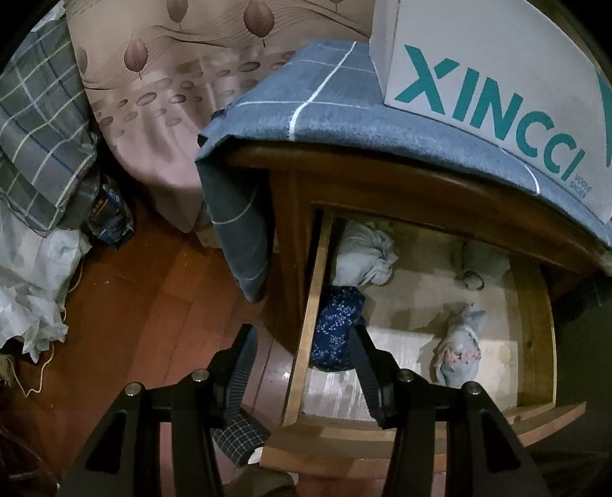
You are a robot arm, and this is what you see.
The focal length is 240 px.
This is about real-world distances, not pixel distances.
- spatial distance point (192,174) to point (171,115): 14.8 cm.
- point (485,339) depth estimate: 24.9 cm.
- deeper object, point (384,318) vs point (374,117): Point (384,318).
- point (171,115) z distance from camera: 39.1 cm.
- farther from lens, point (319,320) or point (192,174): Point (192,174).
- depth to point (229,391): 6.8 cm.
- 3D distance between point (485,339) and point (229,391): 34.3 cm.
